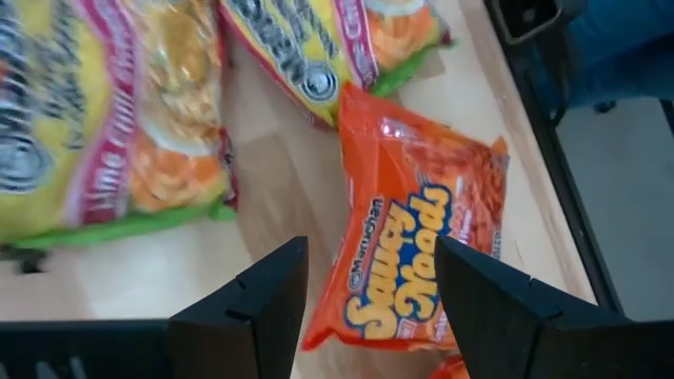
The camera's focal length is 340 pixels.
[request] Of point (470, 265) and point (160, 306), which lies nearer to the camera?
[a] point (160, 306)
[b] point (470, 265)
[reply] [b] point (470, 265)
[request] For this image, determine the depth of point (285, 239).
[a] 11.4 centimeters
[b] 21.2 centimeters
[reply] [b] 21.2 centimeters
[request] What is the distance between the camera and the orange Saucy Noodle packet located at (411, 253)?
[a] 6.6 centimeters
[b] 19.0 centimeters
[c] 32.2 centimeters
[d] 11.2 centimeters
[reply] [b] 19.0 centimeters
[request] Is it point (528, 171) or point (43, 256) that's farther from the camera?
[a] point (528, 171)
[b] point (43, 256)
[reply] [a] point (528, 171)
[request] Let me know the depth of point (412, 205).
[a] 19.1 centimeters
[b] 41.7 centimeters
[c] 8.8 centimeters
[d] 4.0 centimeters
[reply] [a] 19.1 centimeters
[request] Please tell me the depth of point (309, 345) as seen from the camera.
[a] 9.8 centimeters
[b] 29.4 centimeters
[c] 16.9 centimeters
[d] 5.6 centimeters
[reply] [c] 16.9 centimeters
